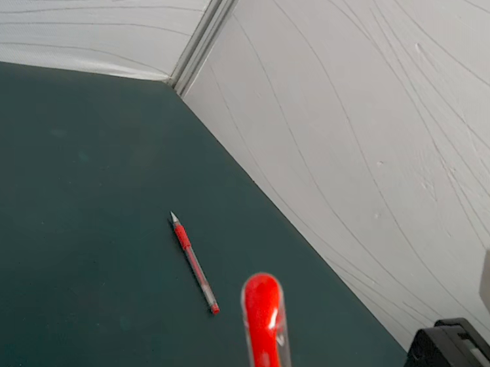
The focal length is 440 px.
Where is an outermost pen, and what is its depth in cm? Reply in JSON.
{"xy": [177, 227], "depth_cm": 51.8}
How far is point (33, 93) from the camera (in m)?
0.544
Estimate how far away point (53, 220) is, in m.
0.422
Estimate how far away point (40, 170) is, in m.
0.461
